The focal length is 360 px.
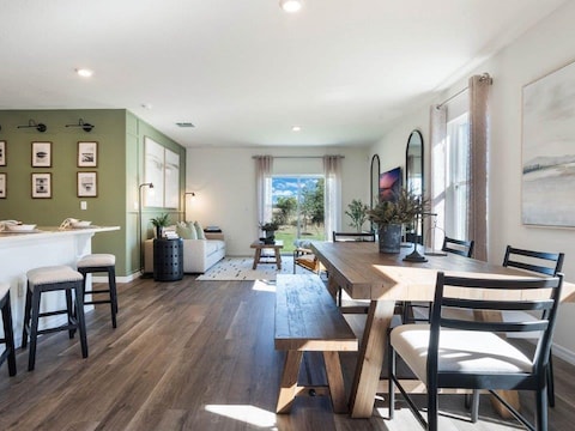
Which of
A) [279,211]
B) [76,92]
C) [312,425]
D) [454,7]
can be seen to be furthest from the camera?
[279,211]

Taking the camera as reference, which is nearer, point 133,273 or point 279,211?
point 133,273

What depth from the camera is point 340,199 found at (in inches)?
339

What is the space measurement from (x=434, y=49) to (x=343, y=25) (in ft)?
3.35

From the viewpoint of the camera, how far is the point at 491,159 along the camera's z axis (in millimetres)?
3513

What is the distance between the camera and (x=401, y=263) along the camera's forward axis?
84.6 inches

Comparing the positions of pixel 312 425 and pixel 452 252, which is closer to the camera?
pixel 312 425

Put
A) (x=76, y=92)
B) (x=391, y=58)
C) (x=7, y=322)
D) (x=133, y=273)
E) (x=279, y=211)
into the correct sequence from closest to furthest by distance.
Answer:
1. (x=7, y=322)
2. (x=391, y=58)
3. (x=76, y=92)
4. (x=133, y=273)
5. (x=279, y=211)

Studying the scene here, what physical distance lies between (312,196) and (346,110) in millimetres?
3475

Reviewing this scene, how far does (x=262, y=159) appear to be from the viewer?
27.8 feet

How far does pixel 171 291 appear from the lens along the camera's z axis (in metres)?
4.85

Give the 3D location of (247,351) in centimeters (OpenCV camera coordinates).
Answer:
(-31, 104, 278)

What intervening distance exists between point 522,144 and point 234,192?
638 cm

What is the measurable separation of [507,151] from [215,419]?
315 cm

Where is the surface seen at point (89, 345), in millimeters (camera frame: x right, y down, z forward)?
(-1605, 1050, 2856)

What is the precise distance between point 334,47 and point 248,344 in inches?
106

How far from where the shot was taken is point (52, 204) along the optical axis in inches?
210

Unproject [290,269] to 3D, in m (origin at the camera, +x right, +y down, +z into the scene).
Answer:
(0.04, 0.99, 6.65)

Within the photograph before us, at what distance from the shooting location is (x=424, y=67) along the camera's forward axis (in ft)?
12.6

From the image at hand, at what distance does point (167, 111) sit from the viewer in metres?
5.41

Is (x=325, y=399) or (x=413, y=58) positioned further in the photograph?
(x=413, y=58)

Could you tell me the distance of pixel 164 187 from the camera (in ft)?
23.2

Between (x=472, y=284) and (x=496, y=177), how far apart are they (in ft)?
8.42
